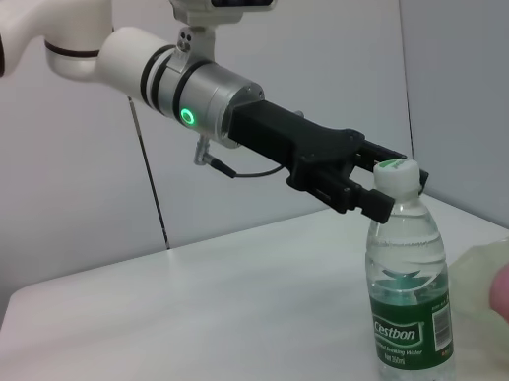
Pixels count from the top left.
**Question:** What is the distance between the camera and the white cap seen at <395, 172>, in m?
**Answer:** Approx. 0.406 metres

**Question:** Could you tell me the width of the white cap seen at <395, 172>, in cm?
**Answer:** Approx. 3.1 centimetres

